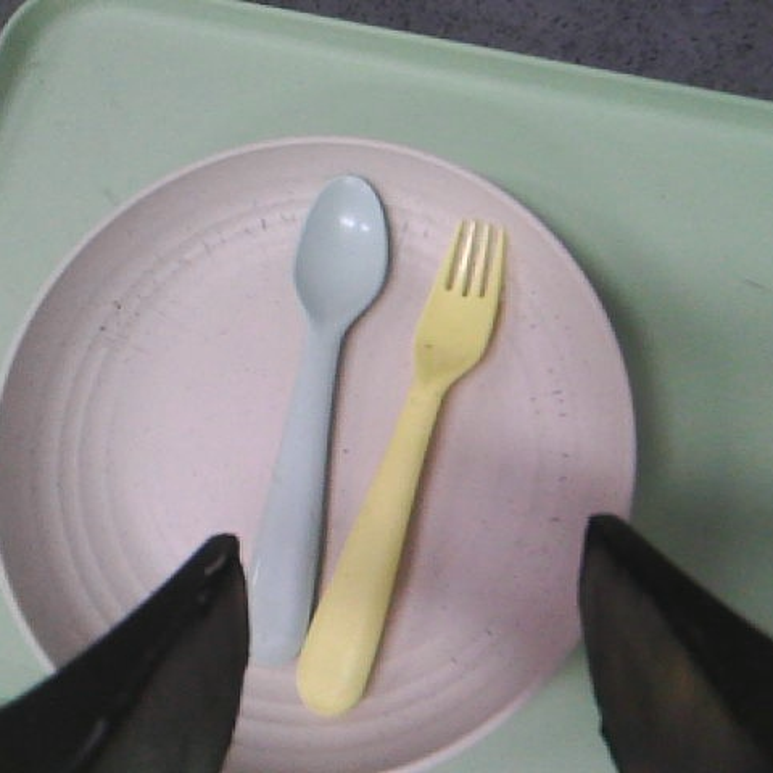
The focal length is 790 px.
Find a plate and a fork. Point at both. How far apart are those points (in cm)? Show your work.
Plate: pixel (150, 371), depth ≈ 27.5 cm
Fork: pixel (454, 326), depth ≈ 26.9 cm
Gap in the image plane ≈ 10.6 cm
Depth gap = 27.5 - 26.9 = 0.6 cm
Distance = √(gap in the image plane² + depth gap²) = √(10.6² + 0.6²) = 10.6 cm
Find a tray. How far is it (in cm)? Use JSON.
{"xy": [744, 234], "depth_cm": 27.4}
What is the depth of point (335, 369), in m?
0.270
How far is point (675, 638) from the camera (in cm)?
8.1
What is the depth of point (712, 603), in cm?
8.8
